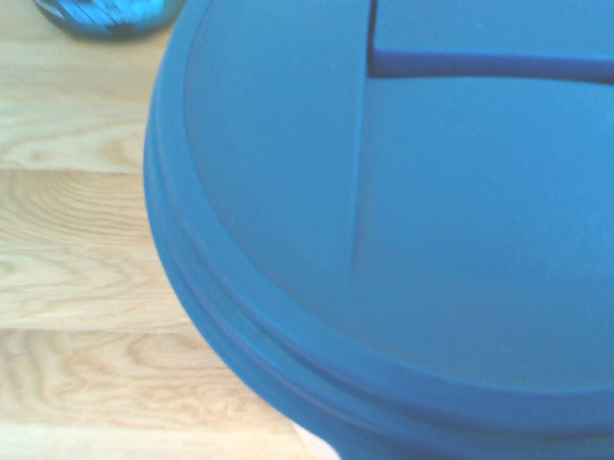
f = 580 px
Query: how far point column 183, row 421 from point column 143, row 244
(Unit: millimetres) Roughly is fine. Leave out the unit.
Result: 99
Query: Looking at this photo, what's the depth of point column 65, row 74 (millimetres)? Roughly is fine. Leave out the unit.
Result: 377
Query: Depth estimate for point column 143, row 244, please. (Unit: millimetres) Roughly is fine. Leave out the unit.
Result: 329
